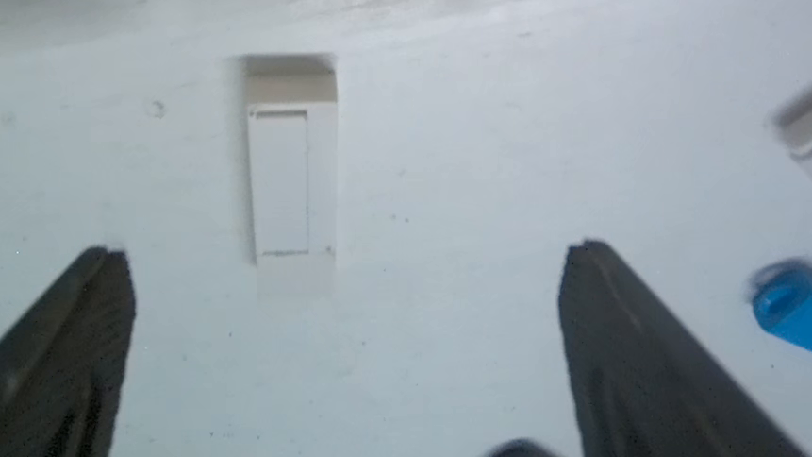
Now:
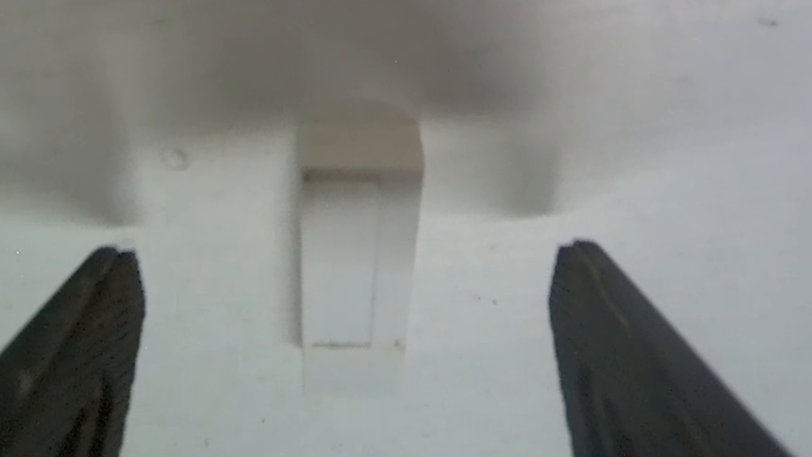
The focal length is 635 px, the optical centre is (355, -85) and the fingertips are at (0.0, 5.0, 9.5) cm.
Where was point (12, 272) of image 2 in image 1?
[26, 209]
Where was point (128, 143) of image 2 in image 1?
[118, 98]
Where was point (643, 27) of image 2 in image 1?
out of view
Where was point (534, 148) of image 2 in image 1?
[421, 89]
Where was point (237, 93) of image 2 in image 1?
[199, 55]
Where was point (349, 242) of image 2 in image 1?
[287, 168]
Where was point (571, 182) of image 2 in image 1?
[452, 115]
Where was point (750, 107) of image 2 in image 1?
[577, 53]
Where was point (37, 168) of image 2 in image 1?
[49, 121]
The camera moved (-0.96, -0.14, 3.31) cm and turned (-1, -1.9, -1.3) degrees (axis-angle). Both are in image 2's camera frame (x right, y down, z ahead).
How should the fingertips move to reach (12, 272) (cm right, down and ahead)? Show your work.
In image 1: (26, 209)
Lens distortion: small
Corrected for the turn = (26, 209) rotated by (1, 1.9, 1.3) degrees = (48, 184)
Shift in y = 184 - 272 = -88 px
Pixels from centre = 184 - (-85) = 269 px
Depth = (focal length * move down - pixels from centre * move ahead) / shift = (635 * (-0.14) - 269 * 3.31) / (-88) = (-88.9 - 890.39) / (-88) = -979.29 / (-88) = 11.1 cm
Right of the camera ≈ -6.0 cm
Down from the camera ≈ 5.9 cm
Offset = (right, down, depth) - fingertips = (-6.0, 5.9, 11.1) - (0.0, 5.0, 9.5) = (-6.0, 0.9, 1.6) cm
Would the fingertips close on that exact spot? no
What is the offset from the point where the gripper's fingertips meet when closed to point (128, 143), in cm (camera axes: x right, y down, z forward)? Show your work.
In image 1: (118, 98)
Lens distortion: small
Corrected for the turn = (118, 98) rotated by (1, 1.9, 1.3) degrees = (139, 79)
Shift in y = 79 - 143 = -64 px
Pixels from centre = 79 - (-85) = 164 px
Depth = (focal length * move down - pixels from centre * move ahead) / shift = (635 * (-0.14) - 164 * 3.31) / (-64) = (-88.9 - 542.84) / (-64) = -631.74 / (-64) = 9.9 cm
Right of the camera ≈ -3.5 cm
Down from the camera ≈ 3.3 cm
Offset = (right, down, depth) - fingertips = (-3.5, 3.3, 9.9) - (0.0, 5.0, 9.5) = (-3.5, -1.7, 0.4) cm
Would the fingertips close on that exact spot? maybe
